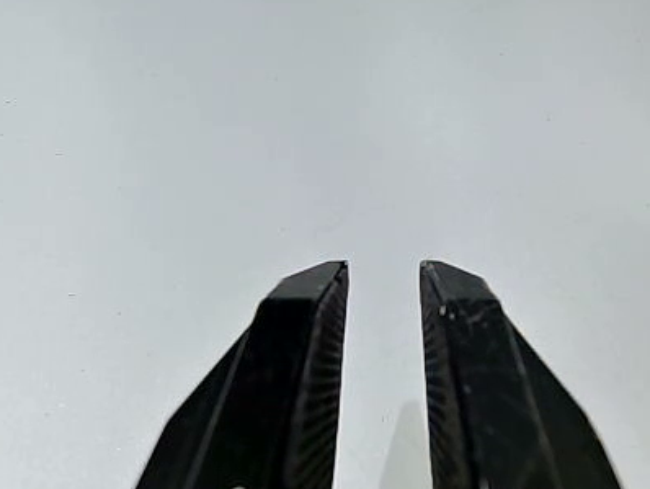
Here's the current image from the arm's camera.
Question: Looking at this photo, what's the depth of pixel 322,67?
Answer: It's roughly 23.5 centimetres from the lens.

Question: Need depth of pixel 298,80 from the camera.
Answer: 23.0 centimetres, roughly.

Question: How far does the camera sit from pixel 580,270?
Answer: Pixel 580,270 sits about 15.8 centimetres away.

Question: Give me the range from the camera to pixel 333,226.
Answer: Roughly 17.6 centimetres.

